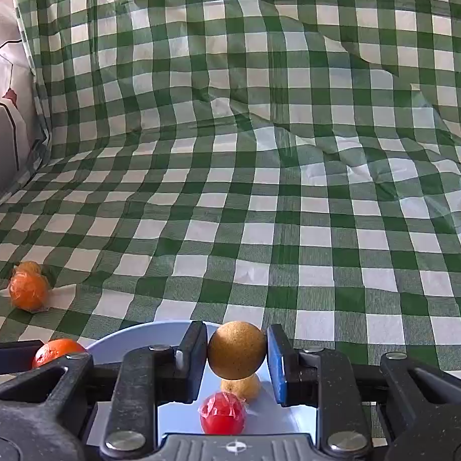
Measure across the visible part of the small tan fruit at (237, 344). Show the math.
Physical size ≈ 2.1 cm
Edge pixels: (233, 380), (240, 321)
Size in the image = √((240 - 233)² + (380 - 321)²) = 59 px
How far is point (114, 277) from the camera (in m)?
0.360
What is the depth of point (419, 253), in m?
0.359
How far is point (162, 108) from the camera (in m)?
0.539
